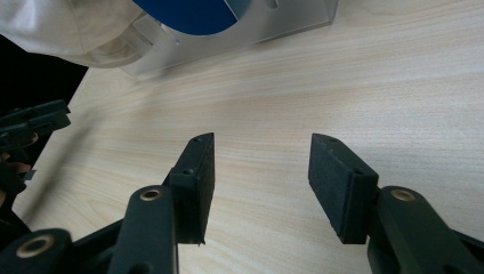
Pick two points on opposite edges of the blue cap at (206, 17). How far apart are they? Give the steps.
True size ≈ 6.9 cm
Endpoints: (153, 17), (235, 17)
Size in the image = 235 - 153 = 82 px
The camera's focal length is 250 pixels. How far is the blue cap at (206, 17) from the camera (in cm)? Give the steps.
Depth = focal length × true size / size in the image = 250 × 6.9 / 82 = 21.0 cm
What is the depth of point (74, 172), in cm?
35.3
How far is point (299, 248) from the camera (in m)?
0.131
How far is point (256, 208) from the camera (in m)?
0.157
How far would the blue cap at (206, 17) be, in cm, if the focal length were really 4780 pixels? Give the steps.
Depth = focal length × true size / size in the image = 4780 × 6.9 / 82 = 402.2 cm
